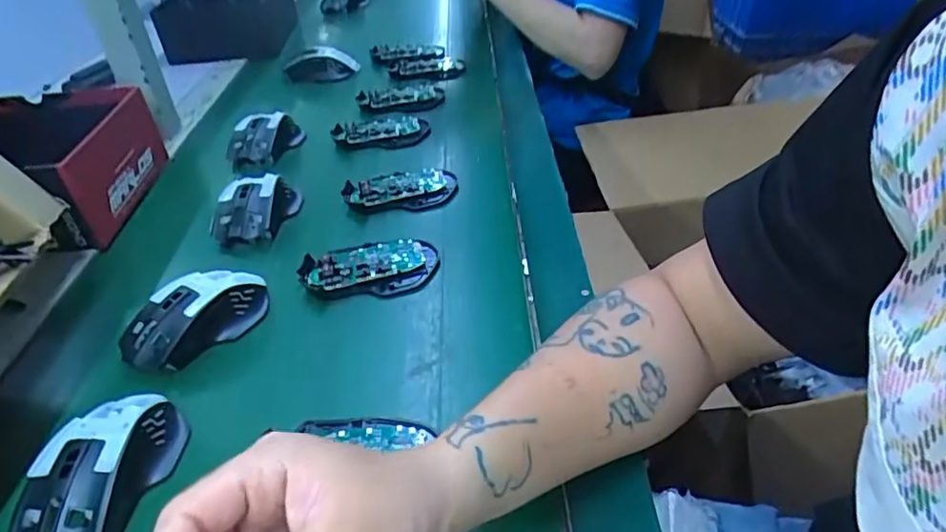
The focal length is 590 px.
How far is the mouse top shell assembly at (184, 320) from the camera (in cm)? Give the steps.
Edge pixels: (121, 354), (263, 278)
True size ≈ 12.5 cm
Size in the image = √((263 - 121)² + (354 - 278)²) = 161 px
Distance from the camera = focal length · true size / size in the image = 590 · 12.5 / 161 = 45.8 cm
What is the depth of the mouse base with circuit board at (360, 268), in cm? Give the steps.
Edge pixels: (299, 280), (440, 260)
True size ≈ 12.2 cm
Size in the image = √((440 - 299)² + (280 - 260)²) = 142 px
Distance from the camera = focal length · true size / size in the image = 590 · 12.2 / 142 = 50.7 cm
